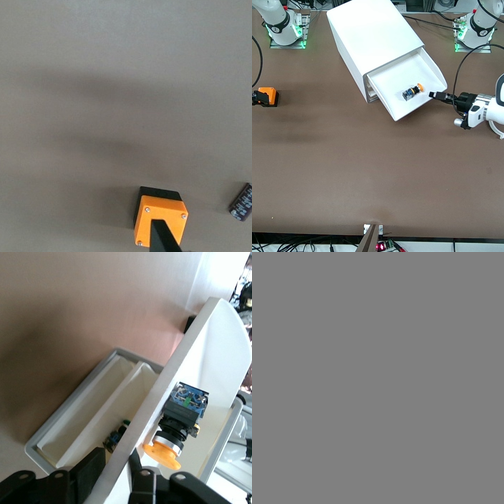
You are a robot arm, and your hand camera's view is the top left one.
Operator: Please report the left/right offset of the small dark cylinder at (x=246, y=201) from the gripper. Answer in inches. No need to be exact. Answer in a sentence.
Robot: To line the gripper up with the small dark cylinder at (x=246, y=201), it needs to move 11 inches to the right.
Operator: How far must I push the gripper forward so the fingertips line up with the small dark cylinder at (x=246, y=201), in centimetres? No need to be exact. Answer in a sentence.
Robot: In the gripper's forward direction, the gap from the tips to the small dark cylinder at (x=246, y=201) measures 29 centimetres.
